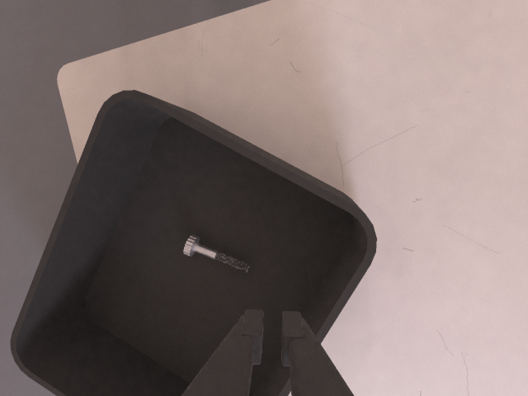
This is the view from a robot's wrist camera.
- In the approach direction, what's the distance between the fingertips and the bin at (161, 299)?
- Roughly 10.5 centimeters
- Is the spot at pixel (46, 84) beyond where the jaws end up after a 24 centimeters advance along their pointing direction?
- No
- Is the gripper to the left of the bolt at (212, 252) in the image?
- No
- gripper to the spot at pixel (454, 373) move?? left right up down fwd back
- Right by 11.5 centimeters, down by 7.4 centimeters, forward by 8.4 centimeters
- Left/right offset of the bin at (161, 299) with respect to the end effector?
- Left by 8.2 centimeters
